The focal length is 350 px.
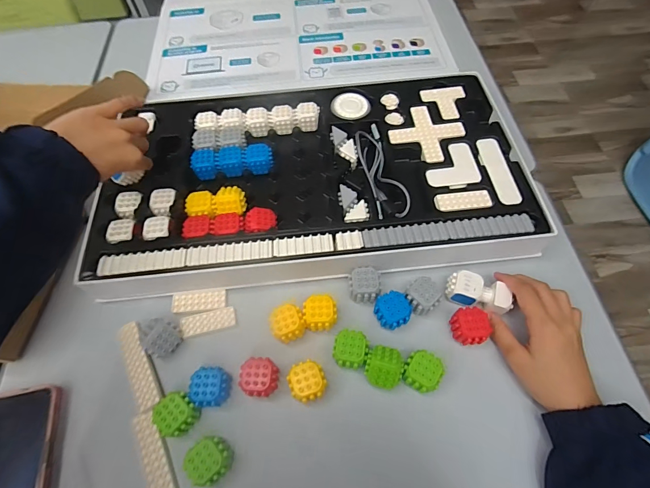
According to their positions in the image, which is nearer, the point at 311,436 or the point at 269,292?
the point at 311,436

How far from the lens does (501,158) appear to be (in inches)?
18.05

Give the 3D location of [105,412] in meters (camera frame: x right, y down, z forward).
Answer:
(-0.233, 0.179, 0.375)

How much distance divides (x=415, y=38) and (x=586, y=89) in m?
1.247

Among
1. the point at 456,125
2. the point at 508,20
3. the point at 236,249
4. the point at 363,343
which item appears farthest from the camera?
the point at 508,20

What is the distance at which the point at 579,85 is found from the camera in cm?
147.3

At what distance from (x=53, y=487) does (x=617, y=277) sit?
1.390m

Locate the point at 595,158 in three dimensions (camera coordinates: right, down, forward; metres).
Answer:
(1.017, -0.321, 1.325)

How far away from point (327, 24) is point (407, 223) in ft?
1.603

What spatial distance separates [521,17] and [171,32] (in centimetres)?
182.4

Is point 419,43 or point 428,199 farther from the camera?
point 419,43

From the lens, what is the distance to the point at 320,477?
0.358m

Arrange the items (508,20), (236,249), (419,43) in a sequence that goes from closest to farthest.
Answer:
(236,249), (419,43), (508,20)

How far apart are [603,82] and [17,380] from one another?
196.2 centimetres

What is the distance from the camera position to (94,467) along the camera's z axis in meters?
0.351

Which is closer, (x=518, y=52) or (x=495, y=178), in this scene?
(x=495, y=178)

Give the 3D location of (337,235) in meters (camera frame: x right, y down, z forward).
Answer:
(0.015, -0.010, 0.415)

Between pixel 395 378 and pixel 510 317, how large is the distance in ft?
0.517

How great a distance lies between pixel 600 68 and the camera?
4.722ft

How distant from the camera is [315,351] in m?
0.397

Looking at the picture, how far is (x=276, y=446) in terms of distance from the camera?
0.371m

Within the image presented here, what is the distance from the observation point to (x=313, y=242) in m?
0.410

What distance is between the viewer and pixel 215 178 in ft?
1.627
